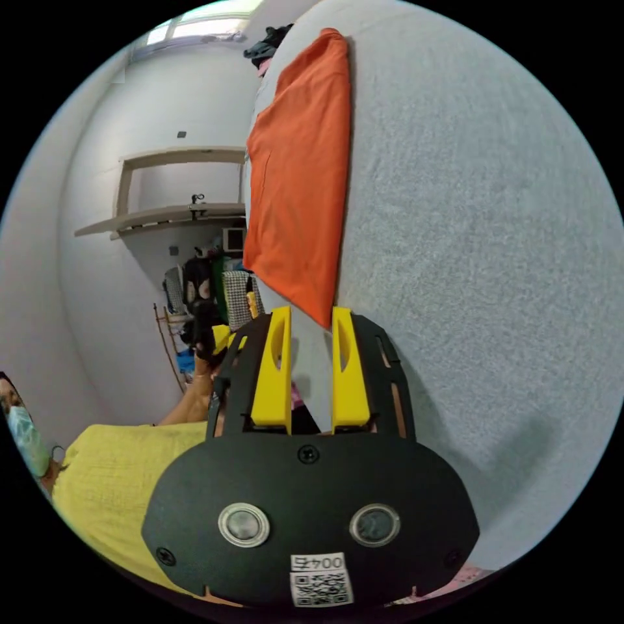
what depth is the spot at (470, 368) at 113 mm.
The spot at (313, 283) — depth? 286 mm.
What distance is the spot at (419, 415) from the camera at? 160 mm.
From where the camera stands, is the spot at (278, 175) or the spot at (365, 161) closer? The spot at (365, 161).
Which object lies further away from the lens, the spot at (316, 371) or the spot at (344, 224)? The spot at (316, 371).
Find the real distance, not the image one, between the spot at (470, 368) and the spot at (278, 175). 471 mm.
